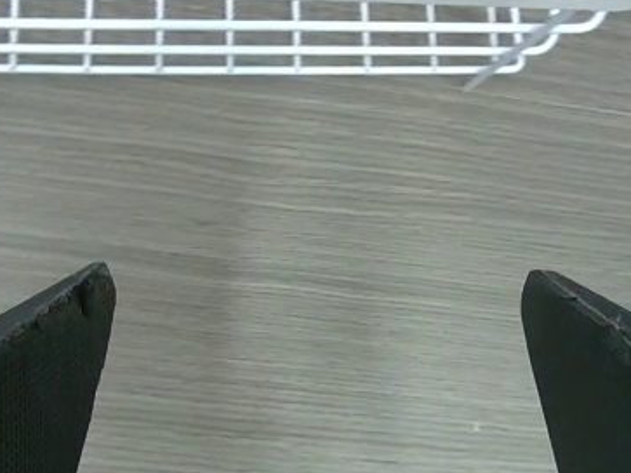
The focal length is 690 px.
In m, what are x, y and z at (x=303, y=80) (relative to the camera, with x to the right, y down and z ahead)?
(-0.005, -0.072, 0.315)

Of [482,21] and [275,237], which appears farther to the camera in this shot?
[482,21]

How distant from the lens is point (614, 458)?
10.5 cm

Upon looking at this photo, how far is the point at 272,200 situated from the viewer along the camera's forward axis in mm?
303

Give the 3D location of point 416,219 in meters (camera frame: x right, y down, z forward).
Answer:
(0.046, -0.008, 0.308)

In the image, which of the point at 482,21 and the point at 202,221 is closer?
the point at 202,221

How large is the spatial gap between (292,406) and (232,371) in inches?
1.14

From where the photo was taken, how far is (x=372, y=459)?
11.26 inches

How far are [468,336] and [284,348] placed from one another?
8.1 cm

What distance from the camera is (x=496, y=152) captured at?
0.318 meters

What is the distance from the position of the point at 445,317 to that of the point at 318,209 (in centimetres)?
7.3

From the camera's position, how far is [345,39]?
32.1 centimetres

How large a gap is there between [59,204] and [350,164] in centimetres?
12.7

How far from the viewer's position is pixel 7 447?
103 mm

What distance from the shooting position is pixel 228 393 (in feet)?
0.935

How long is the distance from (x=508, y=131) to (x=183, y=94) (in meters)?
0.153

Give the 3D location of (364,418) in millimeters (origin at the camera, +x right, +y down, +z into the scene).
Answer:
(21, 76, 289)

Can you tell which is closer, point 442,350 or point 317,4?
point 442,350

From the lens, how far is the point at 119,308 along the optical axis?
28.7 cm

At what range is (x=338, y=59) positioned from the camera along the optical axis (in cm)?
31.9

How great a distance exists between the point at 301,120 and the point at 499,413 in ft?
0.511
